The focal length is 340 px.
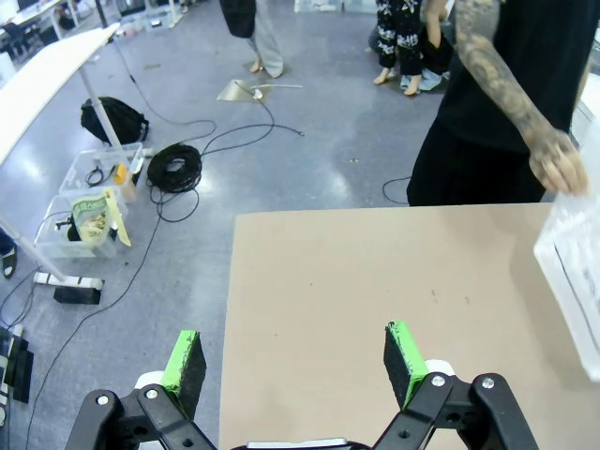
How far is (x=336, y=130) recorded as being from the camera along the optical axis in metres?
2.150

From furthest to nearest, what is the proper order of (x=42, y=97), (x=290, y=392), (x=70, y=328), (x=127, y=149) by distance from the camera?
(x=127, y=149)
(x=70, y=328)
(x=42, y=97)
(x=290, y=392)

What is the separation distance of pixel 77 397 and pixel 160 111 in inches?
86.08

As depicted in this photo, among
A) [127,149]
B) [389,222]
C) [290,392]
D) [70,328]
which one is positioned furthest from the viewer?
[127,149]

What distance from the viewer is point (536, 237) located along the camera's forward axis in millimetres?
542

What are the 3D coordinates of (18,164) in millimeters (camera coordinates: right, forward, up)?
(-2689, 2421, 625)

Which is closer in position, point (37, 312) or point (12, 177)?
point (37, 312)

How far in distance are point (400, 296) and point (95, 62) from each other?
15.330 feet

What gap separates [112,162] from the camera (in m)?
2.123

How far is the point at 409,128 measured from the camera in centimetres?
213.2

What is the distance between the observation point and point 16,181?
2.279m

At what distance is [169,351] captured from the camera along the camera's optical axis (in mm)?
1449

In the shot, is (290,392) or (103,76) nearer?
(290,392)

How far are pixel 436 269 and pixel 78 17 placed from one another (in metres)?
5.332

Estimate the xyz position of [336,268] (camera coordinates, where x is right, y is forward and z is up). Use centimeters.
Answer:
(5.8, 53.8, -6.2)

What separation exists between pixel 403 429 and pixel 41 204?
283.9 cm

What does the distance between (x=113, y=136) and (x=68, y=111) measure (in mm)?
1559

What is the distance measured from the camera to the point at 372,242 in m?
0.561

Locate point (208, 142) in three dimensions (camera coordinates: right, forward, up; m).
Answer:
(-0.615, 2.199, 0.594)

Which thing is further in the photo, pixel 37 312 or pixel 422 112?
pixel 422 112

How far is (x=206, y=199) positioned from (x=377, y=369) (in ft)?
5.397

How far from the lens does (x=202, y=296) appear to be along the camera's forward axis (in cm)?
158.7

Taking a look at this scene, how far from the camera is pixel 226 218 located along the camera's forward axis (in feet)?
5.962
